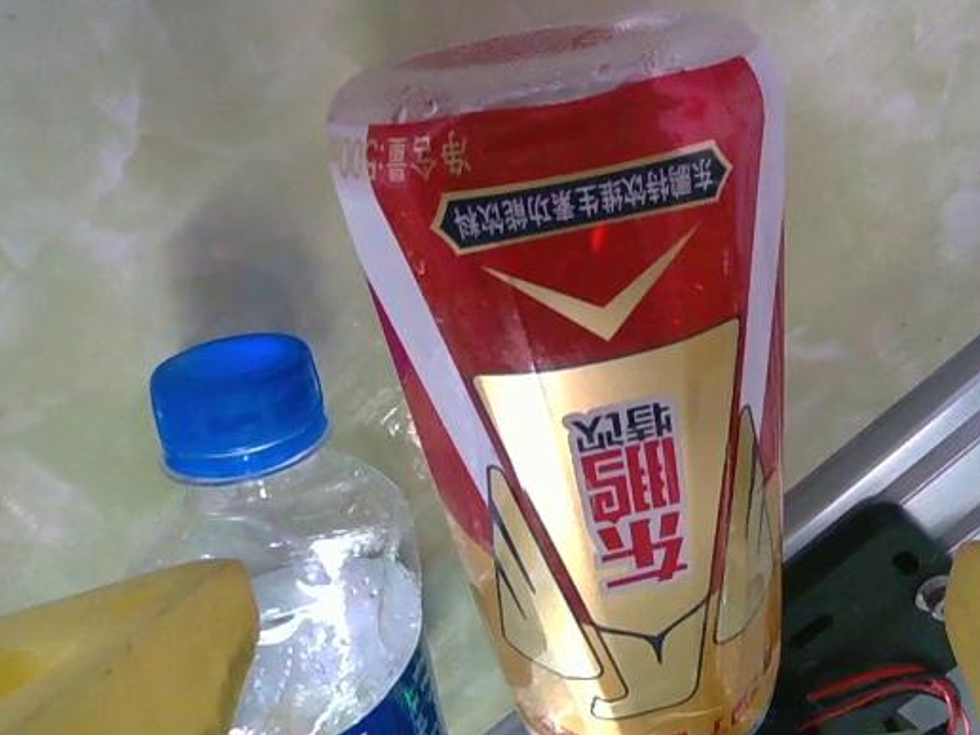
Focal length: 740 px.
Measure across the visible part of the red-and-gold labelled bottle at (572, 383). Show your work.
Actual span ≈ 6.2 cm
Edges: (401, 383), (781, 383)
Span in the image = 781 − 401 = 380 px
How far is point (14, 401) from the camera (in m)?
0.163
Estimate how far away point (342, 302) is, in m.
0.166
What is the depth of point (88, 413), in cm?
16.6
